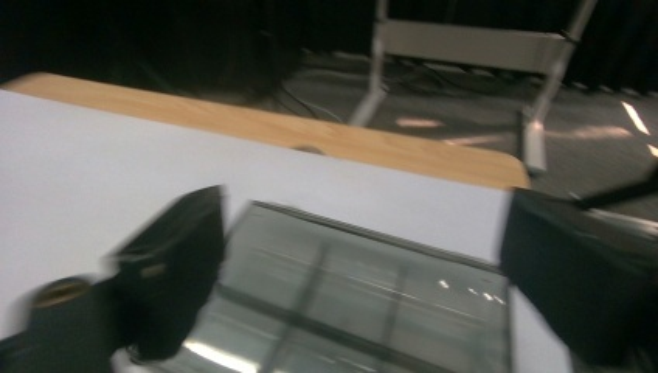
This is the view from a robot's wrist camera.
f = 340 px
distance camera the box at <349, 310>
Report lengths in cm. approx. 24.0 cm
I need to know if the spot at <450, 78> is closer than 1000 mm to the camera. nope
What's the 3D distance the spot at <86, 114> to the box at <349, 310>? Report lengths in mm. approx. 439 mm
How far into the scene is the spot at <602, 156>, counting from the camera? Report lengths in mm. approx. 1391 mm
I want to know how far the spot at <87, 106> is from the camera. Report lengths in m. approx. 0.494 m
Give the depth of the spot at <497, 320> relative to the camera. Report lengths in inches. approx. 9.1 in
